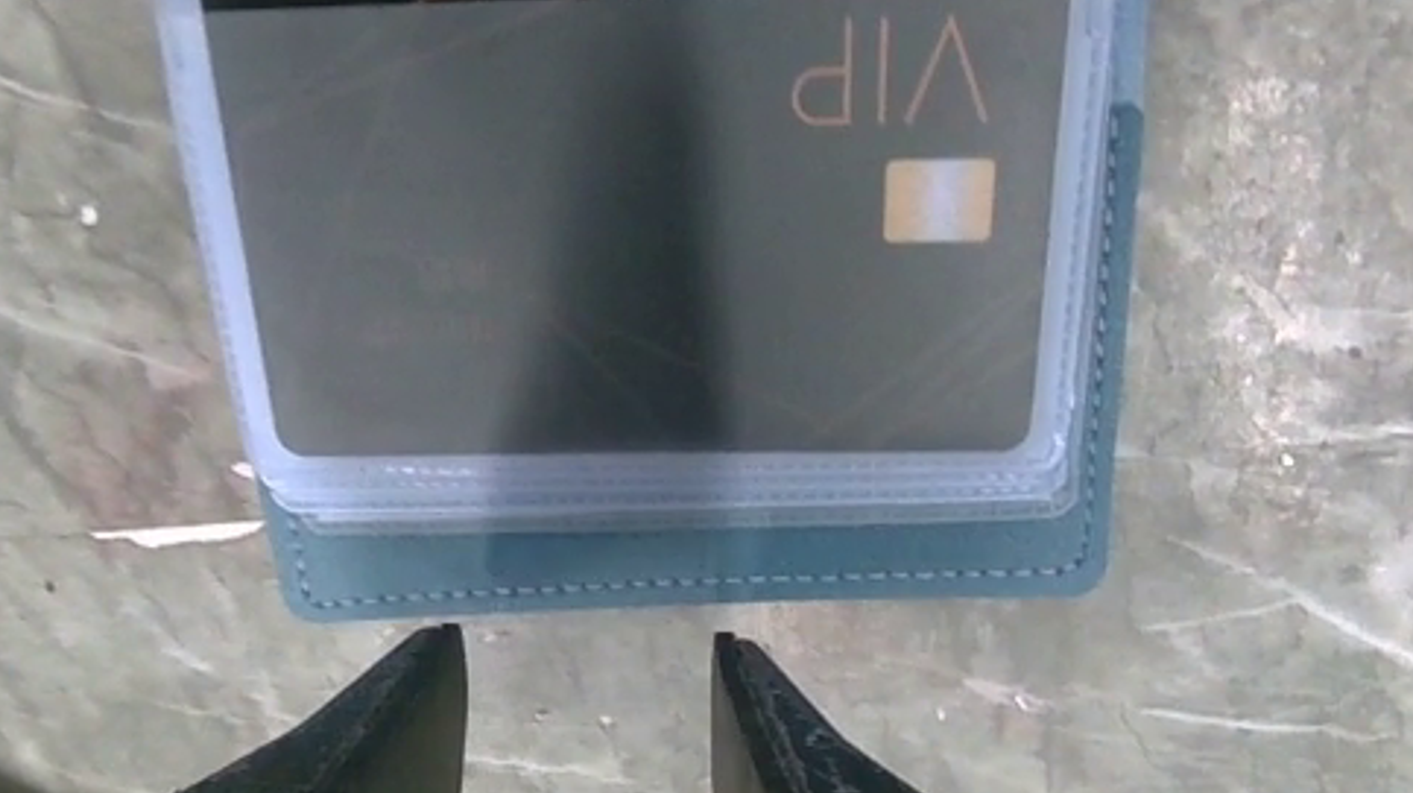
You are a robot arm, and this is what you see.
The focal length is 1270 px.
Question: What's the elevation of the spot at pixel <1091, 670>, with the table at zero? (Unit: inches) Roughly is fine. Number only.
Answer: 0

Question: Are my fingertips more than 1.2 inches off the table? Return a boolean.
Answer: false

